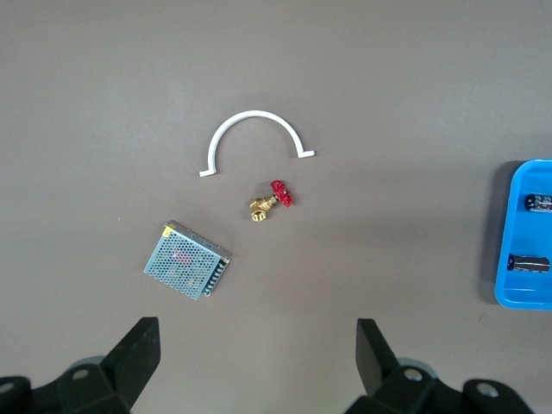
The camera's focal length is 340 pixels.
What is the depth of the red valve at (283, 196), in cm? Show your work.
Actual size: about 4.9 cm
Endpoints: (273, 181), (289, 205)
Size in the image = sqrt((289 - 273)^2 + (205 - 181)^2) = 29 px
Distance from the camera = focal length * actual size / size in the image = 340 * 4.9 / 29 = 57.4 cm
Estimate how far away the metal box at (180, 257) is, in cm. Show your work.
Actual size: about 12.5 cm
Endpoints: (157, 245), (218, 279)
Size in the image = sqrt((218 - 157)^2 + (279 - 245)^2) = 70 px
Distance from the camera = focal length * actual size / size in the image = 340 * 12.5 / 70 = 60.7 cm
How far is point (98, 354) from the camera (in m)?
0.678
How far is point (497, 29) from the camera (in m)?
0.535
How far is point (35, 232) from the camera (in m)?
0.633
